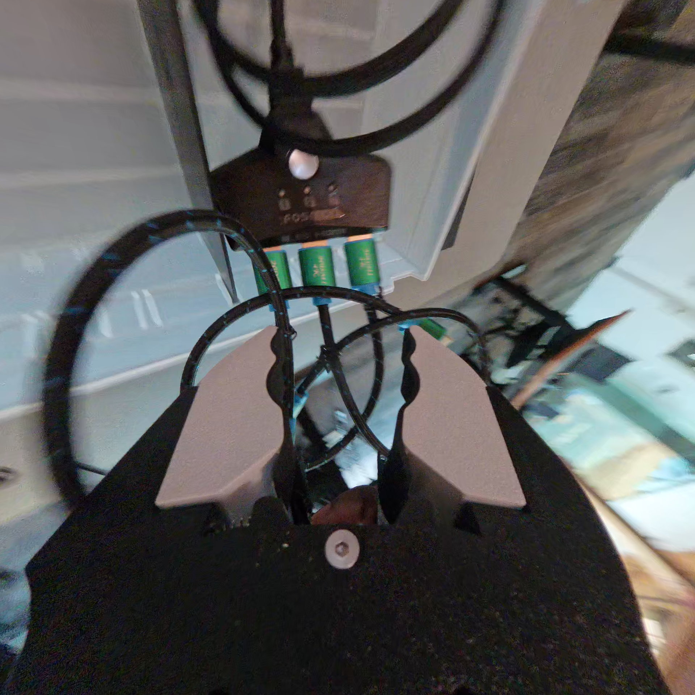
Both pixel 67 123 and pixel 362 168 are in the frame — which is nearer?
pixel 362 168

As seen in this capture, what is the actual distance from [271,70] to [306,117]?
1.9cm

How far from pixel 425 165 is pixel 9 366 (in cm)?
24.8

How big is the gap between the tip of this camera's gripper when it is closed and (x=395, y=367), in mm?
2328

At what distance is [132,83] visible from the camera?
14.7cm

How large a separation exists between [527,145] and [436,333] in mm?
335

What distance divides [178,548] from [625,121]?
2.775 m

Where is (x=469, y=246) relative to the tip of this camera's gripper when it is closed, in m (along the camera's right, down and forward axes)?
(0.181, -0.140, 0.284)

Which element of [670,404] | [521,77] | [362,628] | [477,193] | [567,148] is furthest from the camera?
[670,404]

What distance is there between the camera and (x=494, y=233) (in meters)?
0.441

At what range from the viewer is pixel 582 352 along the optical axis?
1995 mm

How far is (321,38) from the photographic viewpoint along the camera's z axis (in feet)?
0.571

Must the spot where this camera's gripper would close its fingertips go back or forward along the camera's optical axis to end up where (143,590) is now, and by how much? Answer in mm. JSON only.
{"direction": "back", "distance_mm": 100}

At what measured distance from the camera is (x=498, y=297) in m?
2.554

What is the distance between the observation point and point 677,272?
10.908 feet

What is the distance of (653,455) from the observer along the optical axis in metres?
3.948

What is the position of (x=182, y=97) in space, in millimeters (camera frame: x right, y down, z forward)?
(-57, -87, 101)

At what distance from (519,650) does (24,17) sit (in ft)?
0.812

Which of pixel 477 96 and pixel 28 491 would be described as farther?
pixel 28 491

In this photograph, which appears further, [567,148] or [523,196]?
[567,148]

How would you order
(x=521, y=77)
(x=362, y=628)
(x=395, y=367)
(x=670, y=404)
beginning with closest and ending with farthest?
(x=362, y=628), (x=521, y=77), (x=395, y=367), (x=670, y=404)

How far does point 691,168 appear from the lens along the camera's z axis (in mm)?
2930

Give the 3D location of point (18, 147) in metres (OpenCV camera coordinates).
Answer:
(-0.159, -0.097, 0.141)

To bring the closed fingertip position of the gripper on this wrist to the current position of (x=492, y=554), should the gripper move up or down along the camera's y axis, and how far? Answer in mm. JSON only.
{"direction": "down", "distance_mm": 44}

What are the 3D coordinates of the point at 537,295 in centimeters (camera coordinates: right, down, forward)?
(207.0, -56.5, 317.3)

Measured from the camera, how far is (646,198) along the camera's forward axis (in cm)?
289.0

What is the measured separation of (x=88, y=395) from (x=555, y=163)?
88.67 inches
